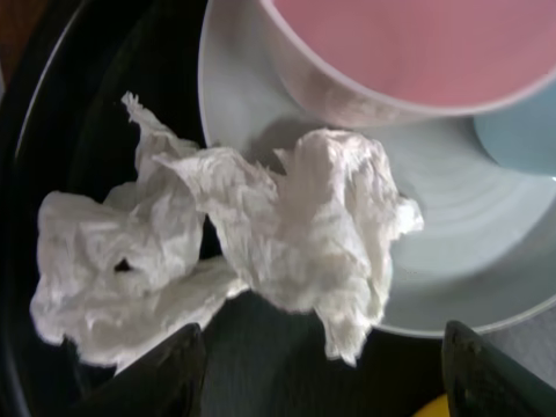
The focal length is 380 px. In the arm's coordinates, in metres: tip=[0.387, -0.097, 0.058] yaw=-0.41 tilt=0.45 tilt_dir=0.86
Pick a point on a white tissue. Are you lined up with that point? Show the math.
White tissue: pixel (308, 224)
Spot straight below the gripper: (317, 326)
Gap right in the image ≈ -0.003 m
Gap up in the image ≈ 0.029 m
Image right, in the arm's axes = (cos(yaw), sin(yaw)) = (cos(-0.41), sin(-0.41)) = (0.917, -0.399)
Image up, in the arm's axes = (-sin(yaw), cos(yaw)) = (0.399, 0.917)
Move = gap right × image right + gap up × image up = -0.003 × (0.917, -0.399) + 0.029 × (0.399, 0.917) = (0.009, 0.028) m
Target = tip + move = (0.387, -0.097) + (0.009, 0.028) = (0.396, -0.069) m
Distance to move = √(0.009² + 0.028²) = 0.029 m
Lined up (within 0.02 m)? 0.029 ≥ 0.02, so no
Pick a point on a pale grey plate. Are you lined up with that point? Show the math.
Pale grey plate: pixel (517, 239)
Spot straight below the gripper: (317, 326)
Gap right in the image ≈ 0.096 m
Gap up in the image ≈ 0.020 m
Image right, in the arm's axes = (cos(yaw), sin(yaw)) = (cos(-0.41), sin(-0.41)) = (0.917, -0.399)
Image up, in the arm's axes = (-sin(yaw), cos(yaw)) = (0.399, 0.917)
Move = gap right × image right + gap up × image up = 0.096 × (0.917, -0.399) + 0.020 × (0.399, 0.917) = (0.096, -0.020) m
Target = tip + move = (0.387, -0.097) + (0.096, -0.020) = (0.483, -0.117) m
Distance to move = √(0.096² + (-0.020)²) = 0.098 m
Lined up (within 0.02 m)? 0.098 ≥ 0.02, so no
